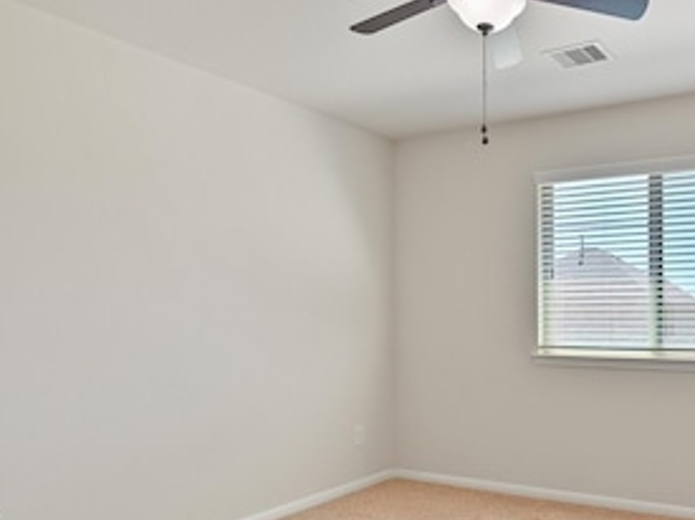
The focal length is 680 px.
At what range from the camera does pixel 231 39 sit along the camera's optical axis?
132 inches

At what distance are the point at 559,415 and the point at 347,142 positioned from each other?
2212mm

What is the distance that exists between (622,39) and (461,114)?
4.79ft

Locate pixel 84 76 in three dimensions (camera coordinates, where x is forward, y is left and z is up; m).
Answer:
(3.41, 1.06, 0.78)

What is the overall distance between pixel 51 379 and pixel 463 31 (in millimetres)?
2263

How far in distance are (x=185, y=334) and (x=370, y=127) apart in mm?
1834

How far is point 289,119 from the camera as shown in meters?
4.27

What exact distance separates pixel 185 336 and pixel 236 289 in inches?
15.1

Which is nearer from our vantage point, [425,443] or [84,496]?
[84,496]

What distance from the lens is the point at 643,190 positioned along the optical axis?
3.69 meters

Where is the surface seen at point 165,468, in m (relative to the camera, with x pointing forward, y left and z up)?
(3.59, 0.81, -1.01)

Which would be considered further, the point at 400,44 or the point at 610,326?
the point at 610,326

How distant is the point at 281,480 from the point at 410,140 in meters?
2.37

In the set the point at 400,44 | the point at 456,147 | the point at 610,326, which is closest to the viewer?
the point at 400,44

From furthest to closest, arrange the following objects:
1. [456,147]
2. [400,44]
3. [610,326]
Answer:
[456,147] > [610,326] > [400,44]

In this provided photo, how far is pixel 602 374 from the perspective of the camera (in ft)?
12.4

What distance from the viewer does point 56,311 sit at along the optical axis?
3.28 m

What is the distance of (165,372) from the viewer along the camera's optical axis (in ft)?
11.9

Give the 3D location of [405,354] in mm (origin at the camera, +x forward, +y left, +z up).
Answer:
(4781, -435, -662)

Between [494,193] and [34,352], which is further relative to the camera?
[494,193]

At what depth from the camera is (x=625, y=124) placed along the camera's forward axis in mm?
3785

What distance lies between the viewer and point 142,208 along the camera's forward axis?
3.59 m

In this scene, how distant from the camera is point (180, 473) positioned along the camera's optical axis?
3645mm
